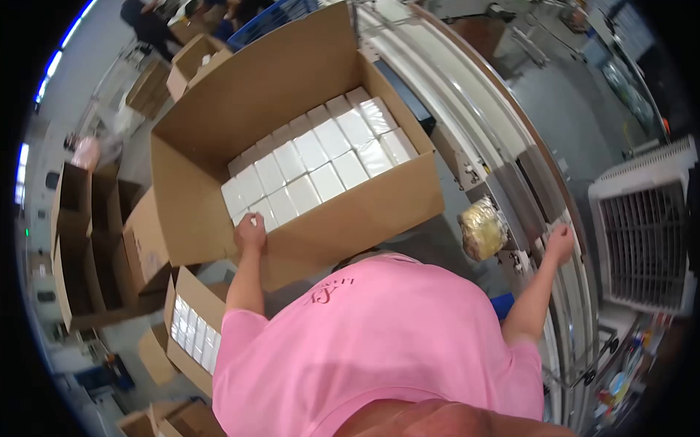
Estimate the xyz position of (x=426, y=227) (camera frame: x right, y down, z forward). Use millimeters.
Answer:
(379, 46, 1072)

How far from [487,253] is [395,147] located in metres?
0.373

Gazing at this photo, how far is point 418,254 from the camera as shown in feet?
3.560

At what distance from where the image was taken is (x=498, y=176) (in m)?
0.477

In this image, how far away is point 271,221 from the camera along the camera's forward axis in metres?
0.612

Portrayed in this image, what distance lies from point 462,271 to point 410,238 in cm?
34.3

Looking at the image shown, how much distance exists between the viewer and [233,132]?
1.938ft

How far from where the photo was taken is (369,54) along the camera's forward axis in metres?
0.608

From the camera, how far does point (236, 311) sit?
1.004ft

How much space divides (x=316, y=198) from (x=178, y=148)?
1.528 ft

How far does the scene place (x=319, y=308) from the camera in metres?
0.236

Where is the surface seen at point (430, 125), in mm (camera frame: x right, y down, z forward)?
(220, -260, 562)

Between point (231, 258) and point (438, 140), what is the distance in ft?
2.221

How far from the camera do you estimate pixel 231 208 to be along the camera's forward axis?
65.1 cm

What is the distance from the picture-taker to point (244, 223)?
498 millimetres

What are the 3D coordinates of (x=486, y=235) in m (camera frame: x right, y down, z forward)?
(0.316, 0.039, 0.456)
